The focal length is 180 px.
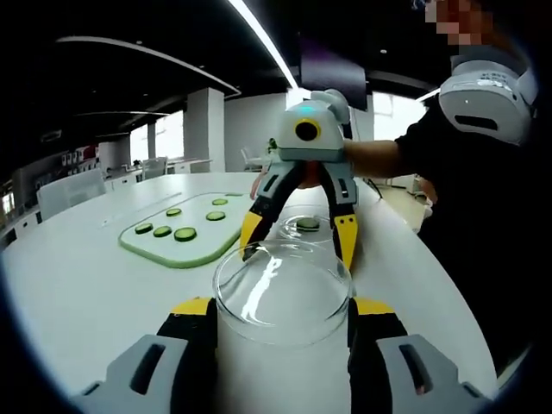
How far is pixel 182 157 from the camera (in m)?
4.508

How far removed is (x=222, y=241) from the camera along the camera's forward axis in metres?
0.209

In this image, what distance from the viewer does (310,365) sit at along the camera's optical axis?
76mm

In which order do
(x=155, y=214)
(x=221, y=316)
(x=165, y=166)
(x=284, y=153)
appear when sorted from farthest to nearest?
(x=165, y=166)
(x=155, y=214)
(x=284, y=153)
(x=221, y=316)

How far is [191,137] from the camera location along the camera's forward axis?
4.006m

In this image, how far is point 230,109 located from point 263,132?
131.2cm

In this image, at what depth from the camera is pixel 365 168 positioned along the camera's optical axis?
0.308 meters

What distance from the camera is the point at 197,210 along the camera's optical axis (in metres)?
0.317

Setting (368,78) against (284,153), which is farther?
(368,78)

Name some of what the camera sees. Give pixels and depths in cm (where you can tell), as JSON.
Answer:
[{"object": "green cutting board", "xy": [151, 246], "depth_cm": 18.6}, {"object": "white counter", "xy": [78, 285]}, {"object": "petri dish", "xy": [306, 226], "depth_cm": 25.2}, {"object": "clear glass lid", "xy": [283, 293]}]

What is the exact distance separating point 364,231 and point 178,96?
5.537 m

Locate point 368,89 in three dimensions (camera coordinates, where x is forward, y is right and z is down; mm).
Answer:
(3587, 2261, -3146)

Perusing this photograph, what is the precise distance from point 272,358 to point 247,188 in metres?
0.482

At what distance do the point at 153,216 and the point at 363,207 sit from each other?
42.1 cm

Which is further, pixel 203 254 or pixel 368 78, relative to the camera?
pixel 368 78

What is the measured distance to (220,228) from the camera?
0.807ft

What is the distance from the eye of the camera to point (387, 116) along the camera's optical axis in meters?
3.749

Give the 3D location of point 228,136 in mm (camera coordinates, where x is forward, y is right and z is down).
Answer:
(4819, -1529, -2116)
